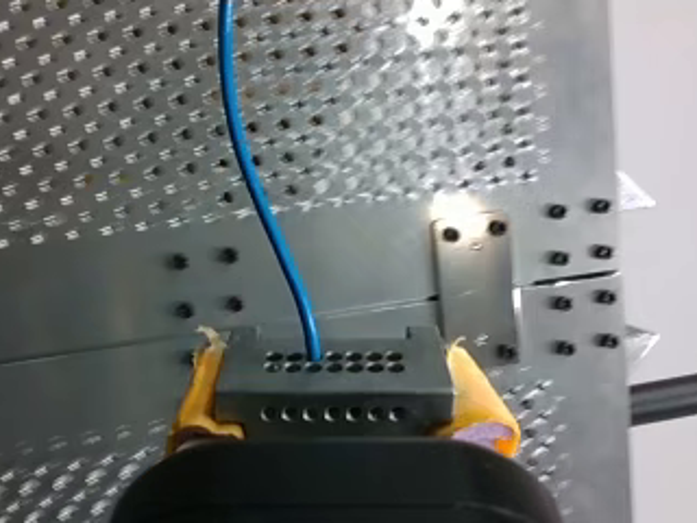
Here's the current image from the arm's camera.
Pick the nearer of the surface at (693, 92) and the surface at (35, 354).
the surface at (35, 354)
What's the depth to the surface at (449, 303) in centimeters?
42.0 cm
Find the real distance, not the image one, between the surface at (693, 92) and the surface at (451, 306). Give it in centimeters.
21.9 cm
